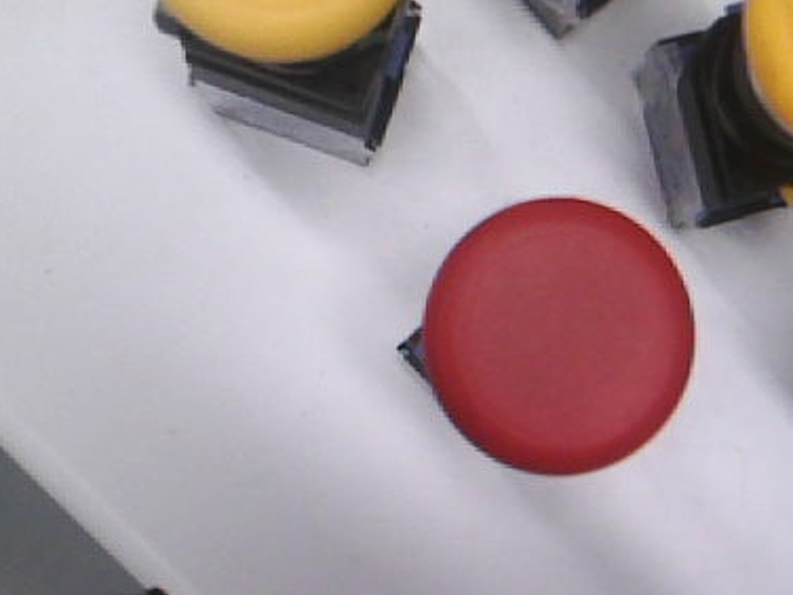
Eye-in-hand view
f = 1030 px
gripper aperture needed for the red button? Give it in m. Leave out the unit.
0.037
